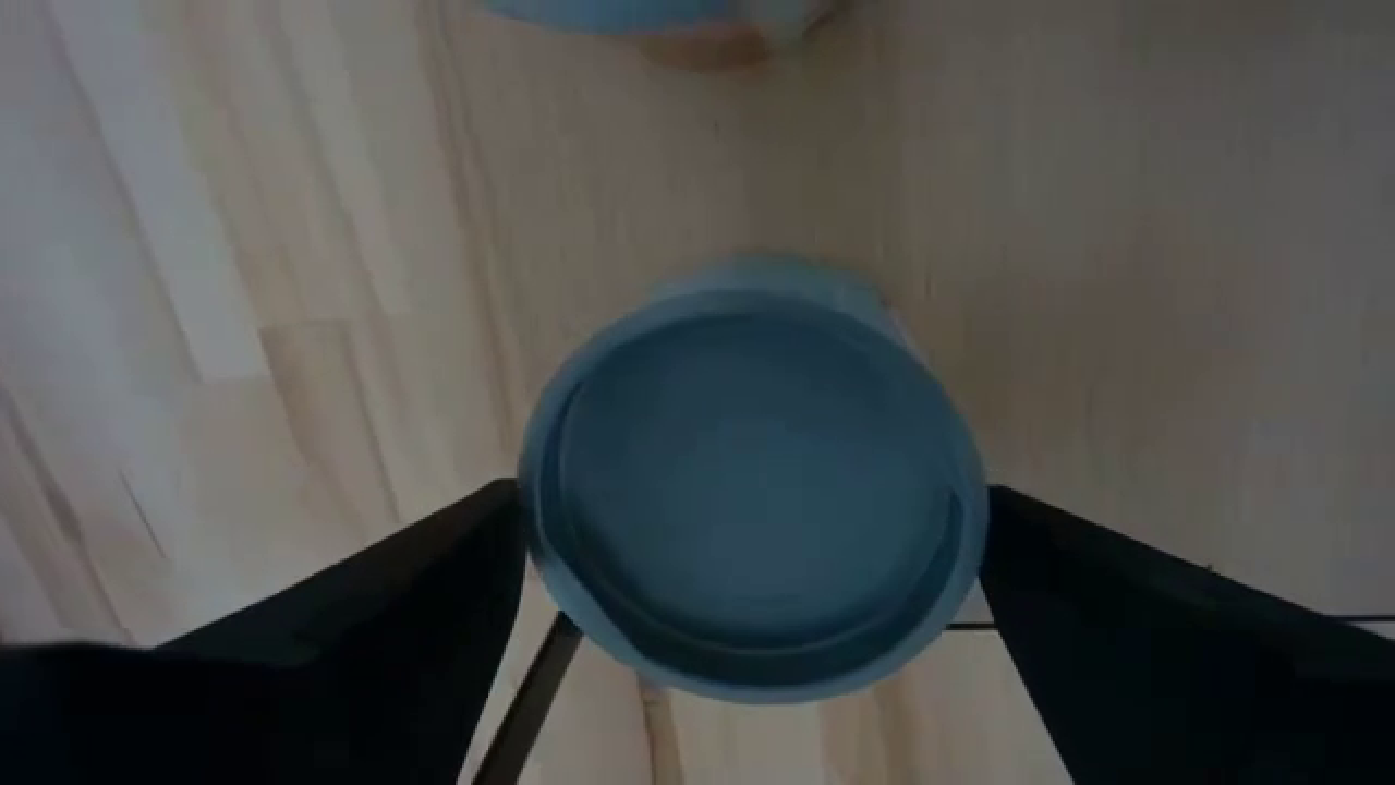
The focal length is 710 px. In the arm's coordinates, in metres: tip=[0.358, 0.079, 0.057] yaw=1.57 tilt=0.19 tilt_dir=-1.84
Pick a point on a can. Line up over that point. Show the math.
Can: pixel (750, 474)
Where the gripper would land: (767, 523)
Offset right in the picture ≈ -0.002 m
Offset up in the picture ≈ 0.009 m
Picture right, in the arm's axes = (cos(yaw), sin(yaw)) = (cos(1.57), sin(1.57)) = (0.001, 1.000)
Picture up, in the arm's axes = (-sin(yaw), cos(yaw)) = (-1.000, 0.001)
Move = offset right · picture right + offset up · picture up = -0.002 · (0.001, 1.000) + 0.009 · (-1.000, 0.001) = (-0.009, -0.002) m
Goal = tip + move = (0.358, 0.079) + (-0.009, -0.002) = (0.349, 0.077) m
Length of the move = √((-0.009)² + (-0.002)²) = 0.009 m
Lined up already (within 0.02 m)? 0.009 < 0.02, so yes
